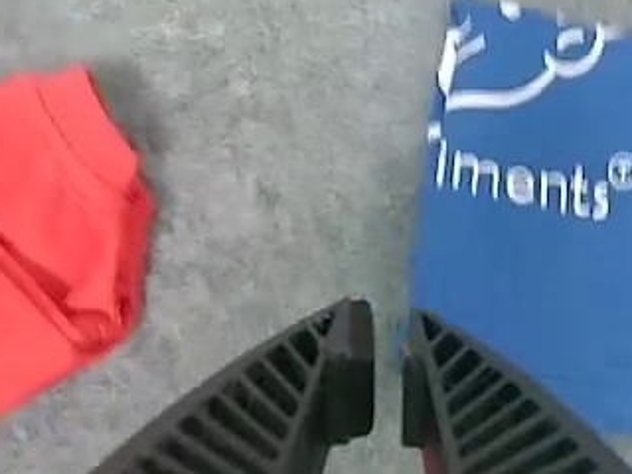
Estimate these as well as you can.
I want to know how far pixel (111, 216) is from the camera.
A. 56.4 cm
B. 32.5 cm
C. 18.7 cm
B
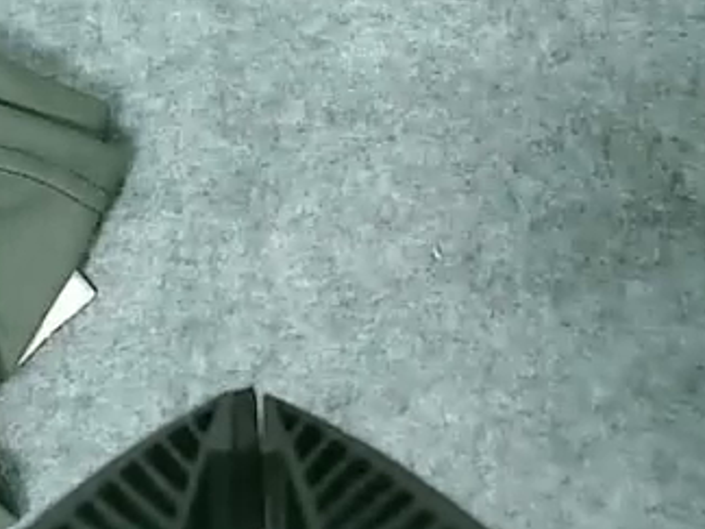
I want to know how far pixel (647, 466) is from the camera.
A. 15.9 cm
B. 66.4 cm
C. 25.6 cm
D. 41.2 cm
C
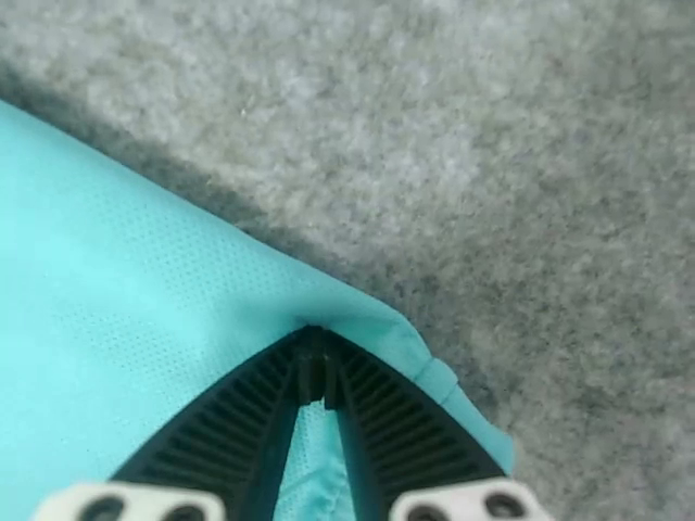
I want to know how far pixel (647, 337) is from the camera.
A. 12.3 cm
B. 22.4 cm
A
